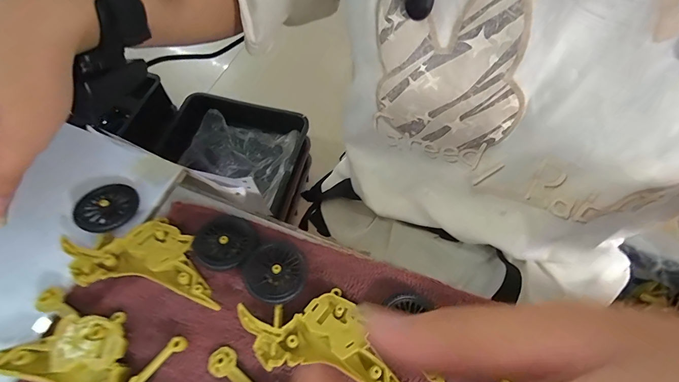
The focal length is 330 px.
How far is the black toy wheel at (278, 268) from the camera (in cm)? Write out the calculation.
Edges: (242, 272), (307, 272)
Physical span: about 4.0 cm
Span in the image = 307 - 242 = 65 px
Distance = focal length * physical span / span in the image = 330 * 4.0 / 65 = 20.3 cm
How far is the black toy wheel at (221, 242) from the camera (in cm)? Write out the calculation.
Edges: (192, 243), (258, 243)
Physical span: about 4.3 cm
Span in the image = 258 - 192 = 66 px
Distance = focal length * physical span / span in the image = 330 * 4.3 / 66 = 21.5 cm
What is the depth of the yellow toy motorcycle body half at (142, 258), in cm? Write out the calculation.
Edges: (60, 239), (220, 309)
Physical span: about 10.7 cm
Span in the image = sqrt((220 - 60)^2 + (309 - 239)^2) = 175 px
Distance = focal length * physical span / span in the image = 330 * 10.7 / 175 = 20.2 cm
